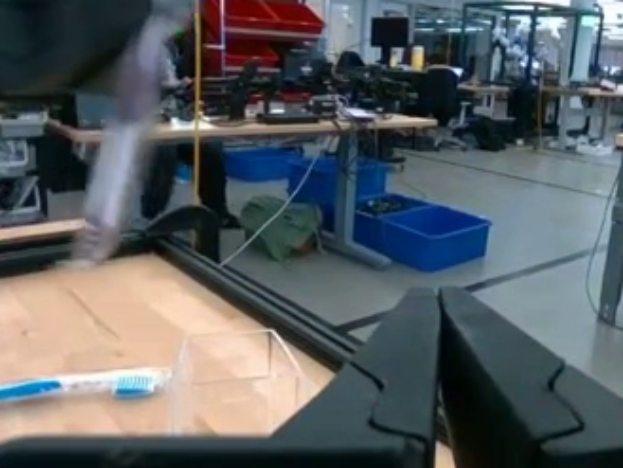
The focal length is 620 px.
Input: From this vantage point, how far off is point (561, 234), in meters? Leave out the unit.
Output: 3.643
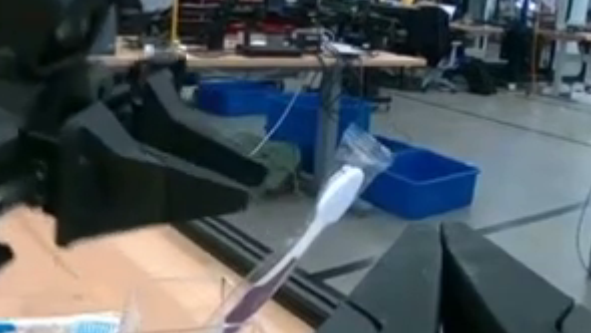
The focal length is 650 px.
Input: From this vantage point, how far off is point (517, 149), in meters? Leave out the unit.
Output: 4.351
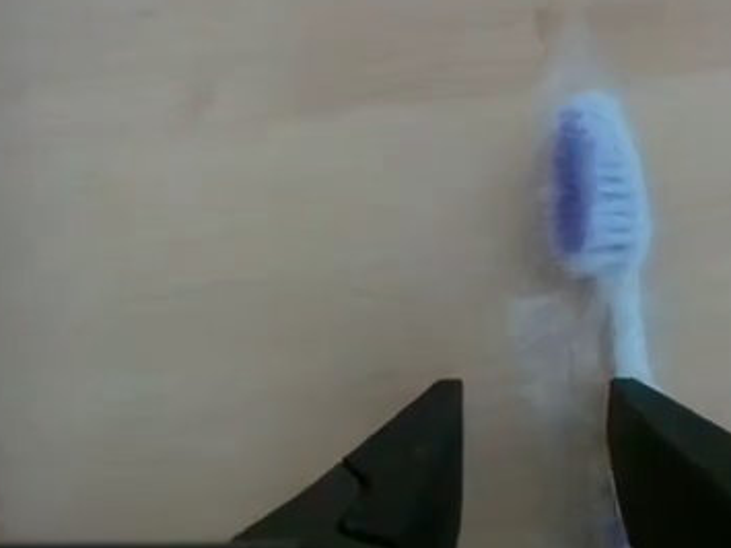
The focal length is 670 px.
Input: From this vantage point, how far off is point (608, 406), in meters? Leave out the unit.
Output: 0.102
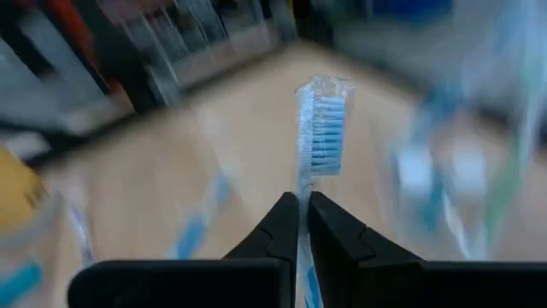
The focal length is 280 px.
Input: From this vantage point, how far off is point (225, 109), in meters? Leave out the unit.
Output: 0.535
